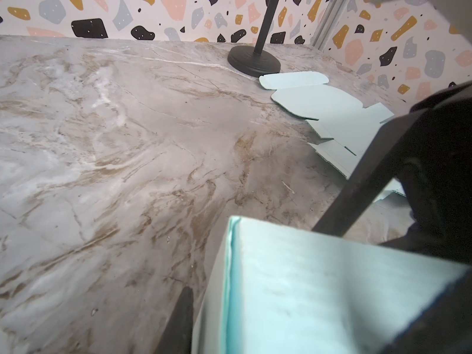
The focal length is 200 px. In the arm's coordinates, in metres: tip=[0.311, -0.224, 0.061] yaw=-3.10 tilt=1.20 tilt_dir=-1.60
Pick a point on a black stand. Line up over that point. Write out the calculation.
Black stand: at (252, 60)
Going straight down, the gripper lands at: (190, 323)
Offset right in the image ≈ 0.102 m
Offset up in the image ≈ 0.409 m
Image right, in the arm's axes = (cos(yaw), sin(yaw)) = (cos(-3.10), sin(-3.10)) = (-0.999, -0.042)
Image up, in the arm's axes = (-sin(yaw), cos(yaw)) = (0.042, -0.999)
Move = offset right * image right + offset up * image up = 0.102 * (-0.999, -0.042) + 0.409 * (0.042, -0.999) = (-0.085, -0.413) m
Goal = tip + move = (0.311, -0.224) + (-0.085, -0.413) = (0.226, -0.637) m
Length of the move = sqrt((-0.085)^2 + (-0.413)^2) = 0.422 m
Lined up to begin with (within 0.02 m)? 0.422 >= 0.02, so no
